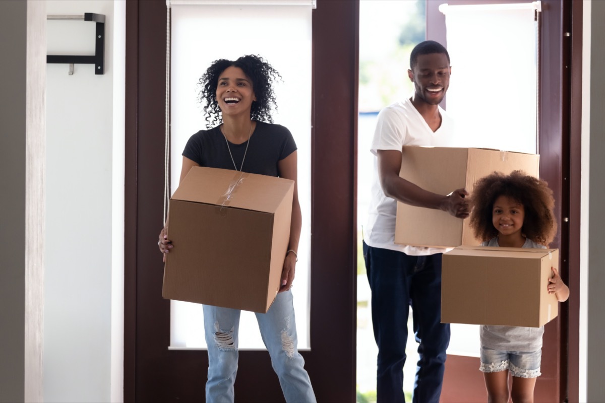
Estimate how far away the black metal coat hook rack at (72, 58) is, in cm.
549.3
